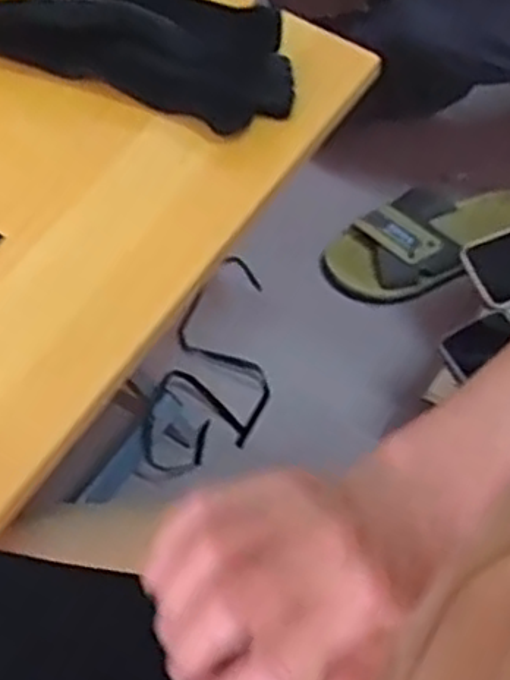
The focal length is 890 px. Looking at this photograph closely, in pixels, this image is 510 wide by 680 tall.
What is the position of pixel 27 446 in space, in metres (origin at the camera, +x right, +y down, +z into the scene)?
(-0.127, 0.060, 0.508)

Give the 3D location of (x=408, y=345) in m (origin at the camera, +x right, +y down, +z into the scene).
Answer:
(0.180, 0.006, 1.038)

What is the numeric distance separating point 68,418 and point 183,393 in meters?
0.496

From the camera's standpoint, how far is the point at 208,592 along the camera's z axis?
294mm

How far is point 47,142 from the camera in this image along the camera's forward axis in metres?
0.580

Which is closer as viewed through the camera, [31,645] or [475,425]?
[31,645]

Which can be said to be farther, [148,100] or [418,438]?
[148,100]

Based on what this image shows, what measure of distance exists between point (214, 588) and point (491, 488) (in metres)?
0.131

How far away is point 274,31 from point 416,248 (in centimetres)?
53.9

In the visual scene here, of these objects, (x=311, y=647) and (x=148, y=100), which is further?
(x=148, y=100)

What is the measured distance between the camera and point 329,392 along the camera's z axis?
3.391 feet

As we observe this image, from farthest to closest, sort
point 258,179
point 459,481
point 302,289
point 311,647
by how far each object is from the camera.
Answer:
point 302,289, point 258,179, point 459,481, point 311,647

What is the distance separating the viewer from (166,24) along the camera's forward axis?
0.559m

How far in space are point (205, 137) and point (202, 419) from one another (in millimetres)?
494

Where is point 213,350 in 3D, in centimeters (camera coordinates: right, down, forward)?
(-4.8, 1.3, 105.0)

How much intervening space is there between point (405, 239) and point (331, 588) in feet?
2.600

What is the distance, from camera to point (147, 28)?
562 millimetres

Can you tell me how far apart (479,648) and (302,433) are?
0.649 metres

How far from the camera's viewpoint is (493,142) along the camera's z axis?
127.6cm

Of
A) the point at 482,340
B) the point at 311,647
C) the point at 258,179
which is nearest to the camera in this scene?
the point at 311,647

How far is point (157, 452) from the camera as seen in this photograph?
3.263 ft

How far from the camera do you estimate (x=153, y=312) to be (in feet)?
1.777

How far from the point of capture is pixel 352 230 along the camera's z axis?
1.096m
